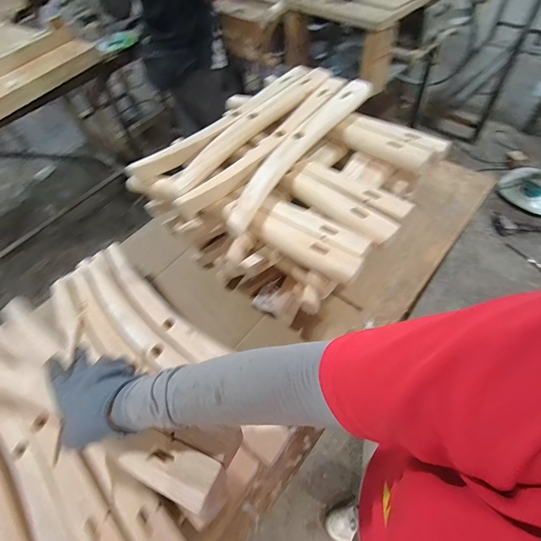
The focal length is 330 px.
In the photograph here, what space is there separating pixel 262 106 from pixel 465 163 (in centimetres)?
190.4

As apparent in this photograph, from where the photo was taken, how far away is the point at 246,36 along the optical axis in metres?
1.24

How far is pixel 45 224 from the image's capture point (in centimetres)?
205.8

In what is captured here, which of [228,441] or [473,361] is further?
[228,441]

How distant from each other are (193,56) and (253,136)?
2.640ft

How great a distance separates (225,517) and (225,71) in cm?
138.2

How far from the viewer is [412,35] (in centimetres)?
111.5

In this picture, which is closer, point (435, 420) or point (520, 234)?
point (435, 420)

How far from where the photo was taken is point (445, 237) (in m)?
0.72

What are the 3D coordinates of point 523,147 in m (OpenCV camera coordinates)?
(1.554, -0.755, 2.022)

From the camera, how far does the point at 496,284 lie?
4.907ft

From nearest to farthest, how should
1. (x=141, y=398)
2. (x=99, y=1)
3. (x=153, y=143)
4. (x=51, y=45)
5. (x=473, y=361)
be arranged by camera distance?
(x=473, y=361) → (x=141, y=398) → (x=51, y=45) → (x=99, y=1) → (x=153, y=143)

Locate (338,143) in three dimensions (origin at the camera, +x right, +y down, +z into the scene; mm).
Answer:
(142, -262, 681)

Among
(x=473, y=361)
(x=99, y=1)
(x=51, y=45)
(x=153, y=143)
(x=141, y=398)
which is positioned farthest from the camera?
(x=153, y=143)

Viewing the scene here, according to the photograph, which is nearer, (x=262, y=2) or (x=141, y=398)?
(x=141, y=398)

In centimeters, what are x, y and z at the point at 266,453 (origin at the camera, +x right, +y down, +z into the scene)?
(-0.5, 22.5, 40.5)

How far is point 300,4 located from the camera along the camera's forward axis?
3.141 ft

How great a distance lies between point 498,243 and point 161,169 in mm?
1712

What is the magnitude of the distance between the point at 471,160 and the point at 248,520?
2.33 metres

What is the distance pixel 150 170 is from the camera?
0.61m

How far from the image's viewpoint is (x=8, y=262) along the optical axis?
6.276 ft

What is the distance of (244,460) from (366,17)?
1.09m

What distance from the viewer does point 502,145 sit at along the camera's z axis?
6.800 feet
